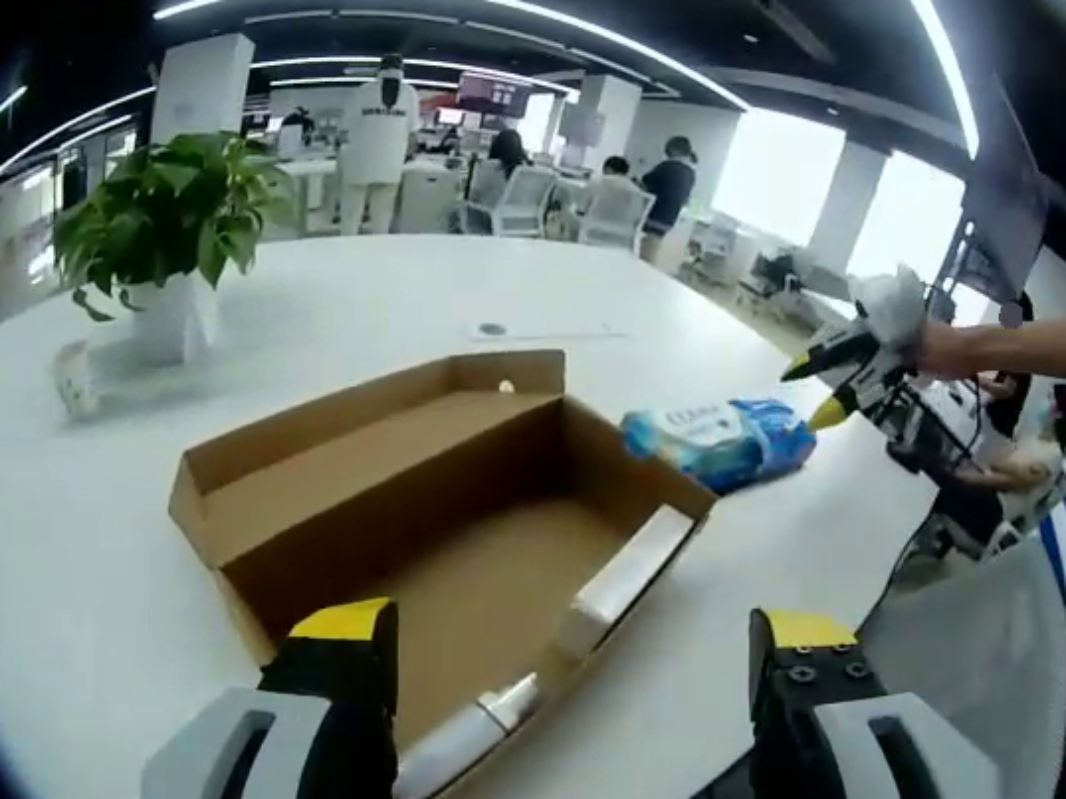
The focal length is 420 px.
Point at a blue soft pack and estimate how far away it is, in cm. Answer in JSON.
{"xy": [734, 445], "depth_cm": 40.4}
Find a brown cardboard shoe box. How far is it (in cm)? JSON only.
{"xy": [448, 494], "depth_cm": 29.6}
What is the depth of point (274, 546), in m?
0.182
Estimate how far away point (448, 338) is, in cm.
56.2
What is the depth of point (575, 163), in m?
3.473
